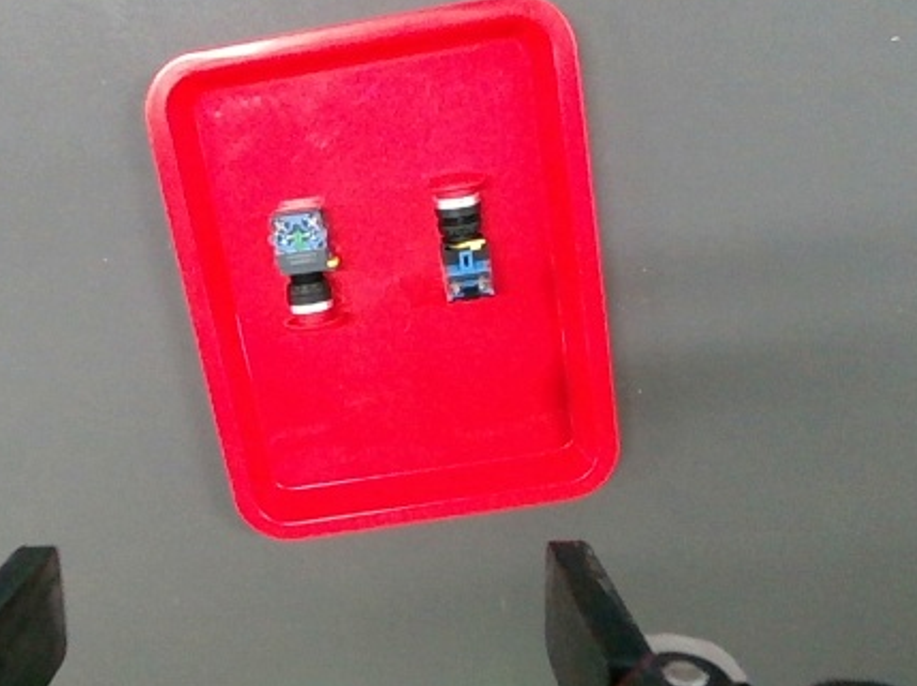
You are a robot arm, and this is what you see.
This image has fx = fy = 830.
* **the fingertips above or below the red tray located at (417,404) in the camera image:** Below.
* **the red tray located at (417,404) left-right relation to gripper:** Right.
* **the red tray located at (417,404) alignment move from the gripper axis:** Right by 2.0 inches; down by 2.3 inches.
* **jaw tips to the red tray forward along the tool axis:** 16.3 inches.
